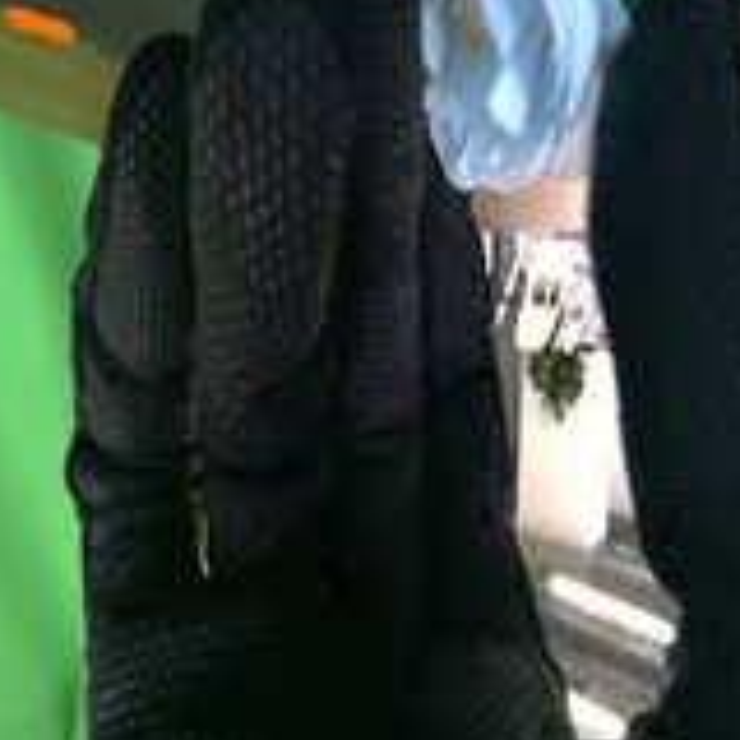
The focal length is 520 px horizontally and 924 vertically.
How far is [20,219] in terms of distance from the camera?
37.50 inches

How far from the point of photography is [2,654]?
985mm

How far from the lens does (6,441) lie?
96.4 cm

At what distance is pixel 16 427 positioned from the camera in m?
0.97

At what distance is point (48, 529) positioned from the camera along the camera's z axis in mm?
1036

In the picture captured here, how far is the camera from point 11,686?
100.2 cm

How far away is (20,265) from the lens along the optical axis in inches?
37.71

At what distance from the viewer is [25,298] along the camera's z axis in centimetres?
97.0
